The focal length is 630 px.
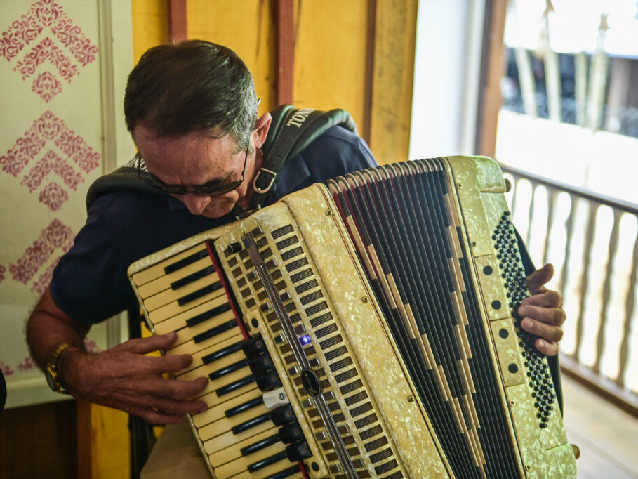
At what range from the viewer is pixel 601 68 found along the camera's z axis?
5520mm

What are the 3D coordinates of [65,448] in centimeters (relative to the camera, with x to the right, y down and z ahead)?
(-85, 70, 210)

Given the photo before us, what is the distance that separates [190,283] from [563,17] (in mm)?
8410

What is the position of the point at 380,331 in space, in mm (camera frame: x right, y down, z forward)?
(108, 162, 1102)

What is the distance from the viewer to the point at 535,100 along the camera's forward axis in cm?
972

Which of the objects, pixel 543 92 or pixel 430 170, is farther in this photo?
pixel 543 92

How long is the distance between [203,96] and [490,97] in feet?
6.87

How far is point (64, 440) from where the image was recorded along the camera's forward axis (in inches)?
82.3

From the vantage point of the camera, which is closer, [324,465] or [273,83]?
[324,465]

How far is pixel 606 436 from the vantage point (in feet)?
8.62

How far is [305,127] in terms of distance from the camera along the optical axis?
1546mm

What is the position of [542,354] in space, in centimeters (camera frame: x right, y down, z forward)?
(45, 23, 127)

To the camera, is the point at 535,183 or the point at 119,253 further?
the point at 535,183

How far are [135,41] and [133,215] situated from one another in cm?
68

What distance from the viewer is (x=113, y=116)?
186cm

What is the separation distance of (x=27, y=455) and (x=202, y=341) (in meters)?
1.22

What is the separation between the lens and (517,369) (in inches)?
48.4

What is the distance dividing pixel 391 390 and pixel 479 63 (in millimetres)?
2094

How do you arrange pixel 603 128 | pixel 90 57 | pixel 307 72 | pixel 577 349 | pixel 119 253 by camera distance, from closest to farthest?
1. pixel 119 253
2. pixel 90 57
3. pixel 307 72
4. pixel 577 349
5. pixel 603 128

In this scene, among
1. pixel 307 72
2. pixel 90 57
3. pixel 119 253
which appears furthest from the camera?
pixel 307 72

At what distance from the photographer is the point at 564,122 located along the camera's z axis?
9236 mm

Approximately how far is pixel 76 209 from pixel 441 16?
1.66m

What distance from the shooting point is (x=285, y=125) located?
1550mm
